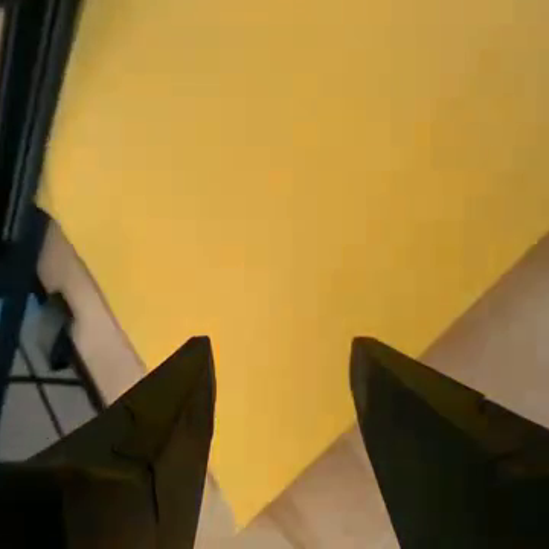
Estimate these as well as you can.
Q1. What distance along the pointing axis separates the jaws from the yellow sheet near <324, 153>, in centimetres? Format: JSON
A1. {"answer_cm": 6.6}

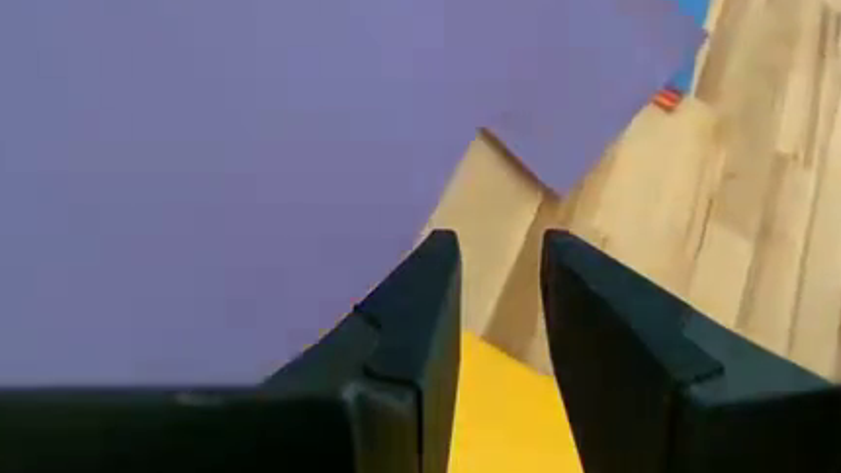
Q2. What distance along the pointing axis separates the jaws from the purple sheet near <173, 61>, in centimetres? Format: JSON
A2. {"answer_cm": 34.0}

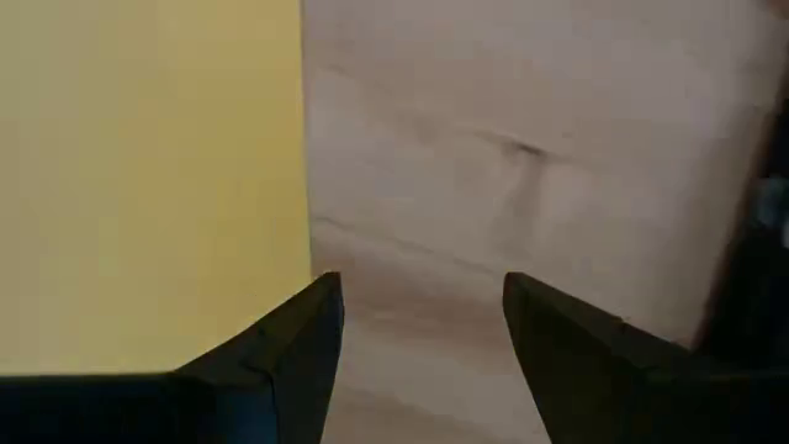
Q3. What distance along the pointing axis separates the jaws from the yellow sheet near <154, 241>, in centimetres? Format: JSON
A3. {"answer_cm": 3.3}

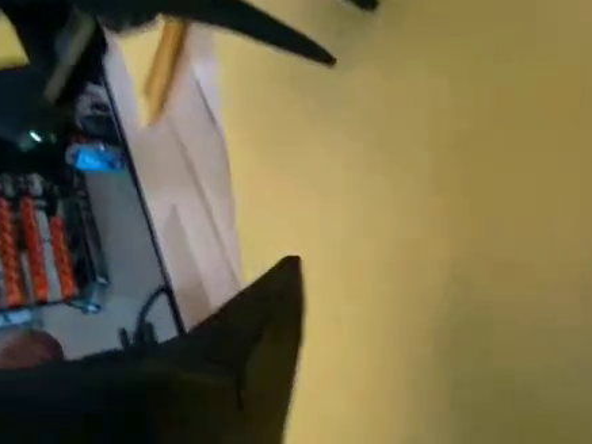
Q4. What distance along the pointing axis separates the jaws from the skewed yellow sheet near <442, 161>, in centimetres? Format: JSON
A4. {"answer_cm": 5.0}

